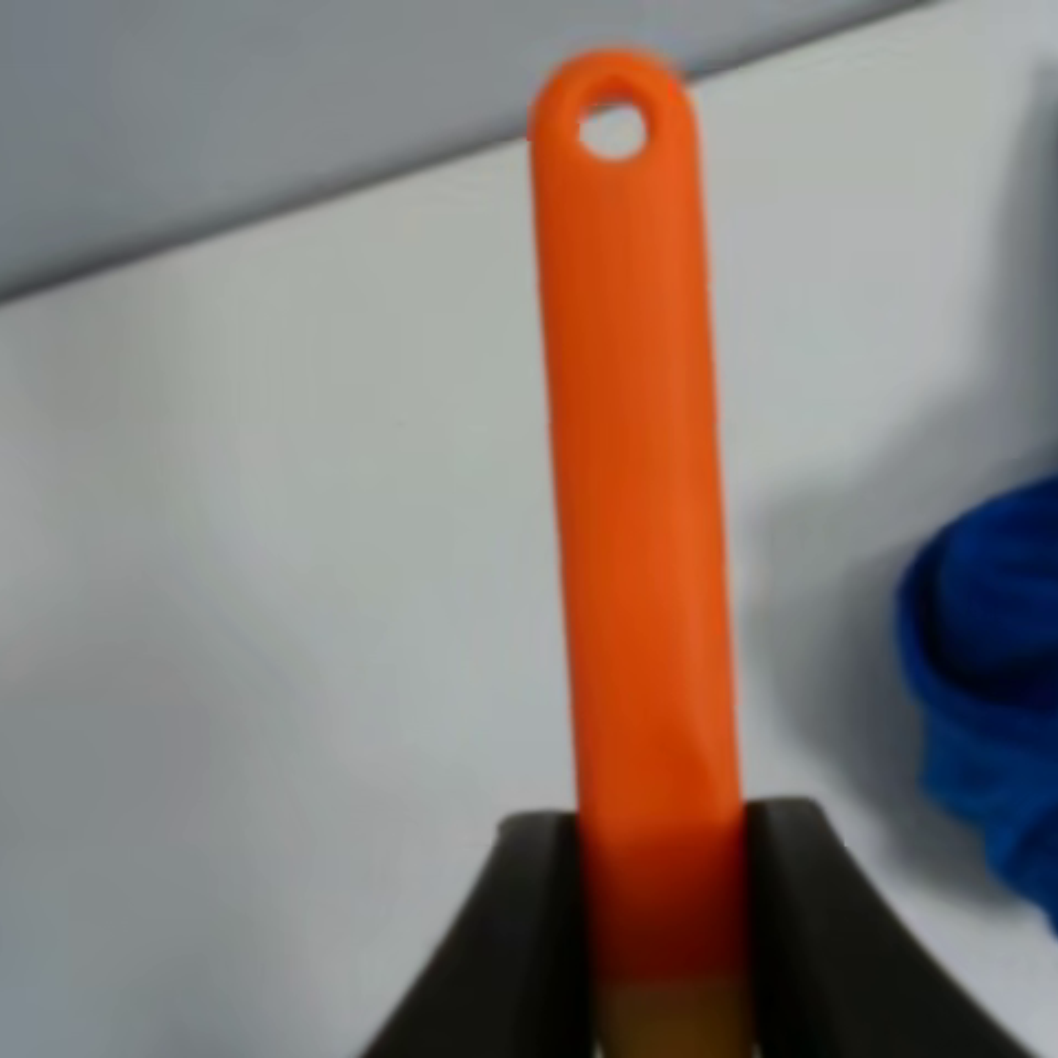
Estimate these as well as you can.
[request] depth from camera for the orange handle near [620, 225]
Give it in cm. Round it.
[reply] 10 centimetres
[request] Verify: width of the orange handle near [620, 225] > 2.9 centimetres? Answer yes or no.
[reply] No
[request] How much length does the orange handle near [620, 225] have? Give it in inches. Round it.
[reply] 3 inches
